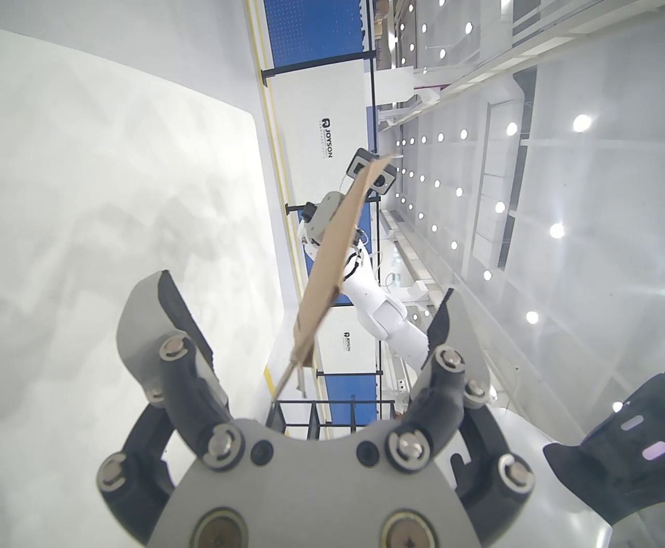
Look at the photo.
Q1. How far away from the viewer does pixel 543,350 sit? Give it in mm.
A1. 3595

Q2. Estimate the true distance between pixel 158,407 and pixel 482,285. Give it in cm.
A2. 576.8

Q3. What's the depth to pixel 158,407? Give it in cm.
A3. 7.3

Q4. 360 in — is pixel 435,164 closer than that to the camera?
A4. yes

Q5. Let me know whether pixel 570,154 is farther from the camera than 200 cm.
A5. yes

